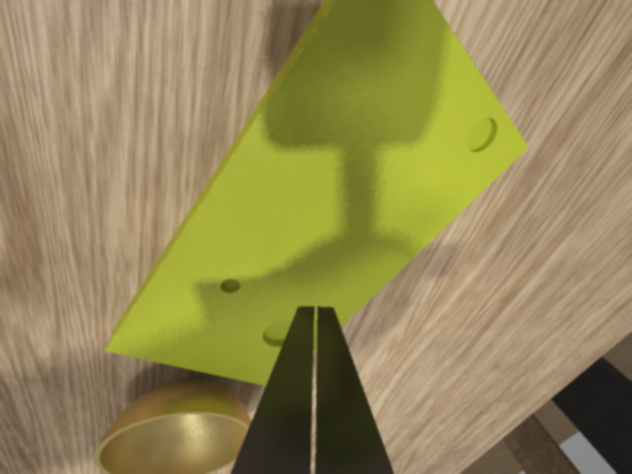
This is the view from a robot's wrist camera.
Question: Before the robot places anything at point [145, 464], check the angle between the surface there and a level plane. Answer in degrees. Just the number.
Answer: 74

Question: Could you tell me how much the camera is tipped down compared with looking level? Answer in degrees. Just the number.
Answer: 54

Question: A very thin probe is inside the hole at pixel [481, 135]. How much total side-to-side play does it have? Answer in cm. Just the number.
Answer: 1.4

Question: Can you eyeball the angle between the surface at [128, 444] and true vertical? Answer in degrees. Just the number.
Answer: 29

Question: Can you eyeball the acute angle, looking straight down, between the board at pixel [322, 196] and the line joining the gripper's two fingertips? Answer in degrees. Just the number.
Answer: 51

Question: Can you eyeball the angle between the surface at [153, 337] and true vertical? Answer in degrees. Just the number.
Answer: 90

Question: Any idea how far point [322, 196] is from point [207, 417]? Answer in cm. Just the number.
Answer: 18.9

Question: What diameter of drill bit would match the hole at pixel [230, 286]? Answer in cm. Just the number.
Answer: 0.9

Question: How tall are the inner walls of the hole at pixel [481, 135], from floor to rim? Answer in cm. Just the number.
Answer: 0.3

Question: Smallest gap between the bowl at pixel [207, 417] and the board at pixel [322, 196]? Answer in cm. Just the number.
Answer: 0.9

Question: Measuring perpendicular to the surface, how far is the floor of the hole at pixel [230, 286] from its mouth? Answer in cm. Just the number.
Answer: 0.4

